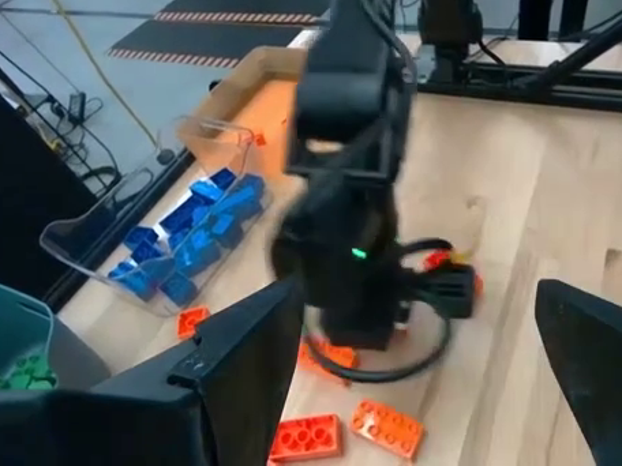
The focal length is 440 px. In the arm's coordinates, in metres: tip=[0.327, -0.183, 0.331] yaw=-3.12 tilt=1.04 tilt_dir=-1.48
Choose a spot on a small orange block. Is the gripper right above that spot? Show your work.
Small orange block: at (383, 425)
Where the gripper would land: below the image
Offset right in the image ~ -0.049 m
Offset up in the image ~ 0.065 m
Image right, in the arm's axes = (cos(yaw), sin(yaw)) = (cos(-3.12), sin(-3.12)) = (-1.000, -0.022)
Image up, in the arm's axes = (-sin(yaw), cos(yaw)) = (0.022, -1.000)
Move = offset right * image right + offset up * image up = -0.049 * (-1.000, -0.022) + 0.065 * (0.022, -1.000) = (0.050, -0.064) m
Goal = tip + move = (0.327, -0.183) + (0.050, -0.064) = (0.377, -0.247) m
Distance to move = sqrt(0.050**2 + (-0.064)**2) = 0.081 m
Lined up (within 0.02 m)? 0.081 >= 0.02, so no
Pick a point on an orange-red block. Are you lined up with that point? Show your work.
Orange-red block: at (348, 361)
Where the gripper would land: below the image
Offset right in the image ~ -0.085 m
Offset up in the image ~ 0.129 m
Image right, in the arm's axes = (cos(yaw), sin(yaw)) = (cos(-3.12), sin(-3.12)) = (-1.000, -0.022)
Image up, in the arm's axes = (-sin(yaw), cos(yaw)) = (0.022, -1.000)
Move = offset right * image right + offset up * image up = -0.085 * (-1.000, -0.022) + 0.129 * (0.022, -1.000) = (0.088, -0.127) m
Goal = tip + move = (0.327, -0.183) + (0.088, -0.127) = (0.415, -0.310) m
Distance to move = sqrt(0.088**2 + (-0.127)**2) = 0.155 m
Lined up (within 0.02 m)? 0.155 >= 0.02, so no
